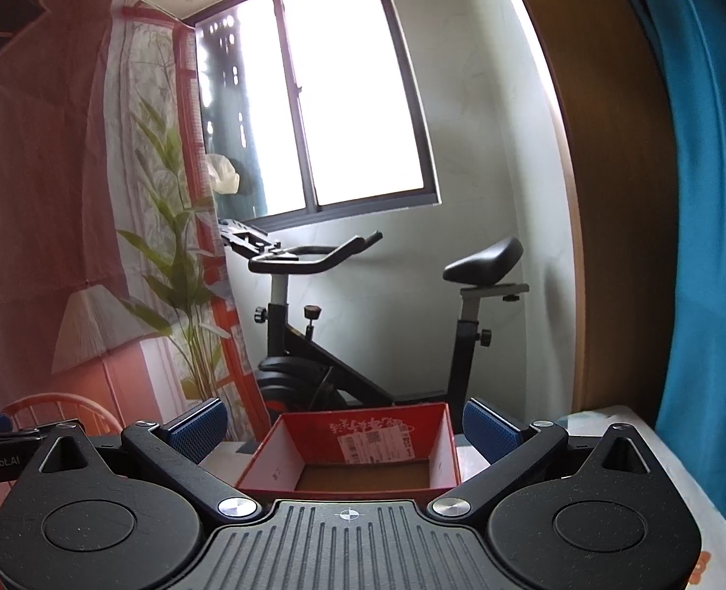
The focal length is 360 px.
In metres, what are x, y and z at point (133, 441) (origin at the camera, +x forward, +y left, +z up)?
(0.071, 0.056, -0.035)

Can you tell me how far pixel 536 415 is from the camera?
117.0 centimetres

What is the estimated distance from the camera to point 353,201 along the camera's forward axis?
144.7cm

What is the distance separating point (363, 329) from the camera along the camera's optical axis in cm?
138.8

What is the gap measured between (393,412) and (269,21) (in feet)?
5.87

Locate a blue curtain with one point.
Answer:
(704,218)

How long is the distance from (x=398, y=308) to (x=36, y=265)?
114.9 centimetres

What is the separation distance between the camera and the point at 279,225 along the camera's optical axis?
1.50 meters

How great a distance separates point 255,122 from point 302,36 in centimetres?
47.4

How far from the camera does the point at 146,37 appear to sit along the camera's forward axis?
2.102 ft

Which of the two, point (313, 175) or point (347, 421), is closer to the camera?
point (347, 421)

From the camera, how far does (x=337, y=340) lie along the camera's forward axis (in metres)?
1.42

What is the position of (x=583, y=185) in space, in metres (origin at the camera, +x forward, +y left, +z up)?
(0.603, -0.437, 0.222)

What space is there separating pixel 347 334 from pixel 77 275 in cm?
103.4

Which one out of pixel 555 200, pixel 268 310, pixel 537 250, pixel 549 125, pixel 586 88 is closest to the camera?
pixel 586 88

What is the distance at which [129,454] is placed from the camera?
0.07 meters

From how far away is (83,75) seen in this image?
0.46 m

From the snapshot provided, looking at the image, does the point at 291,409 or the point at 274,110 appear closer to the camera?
the point at 291,409
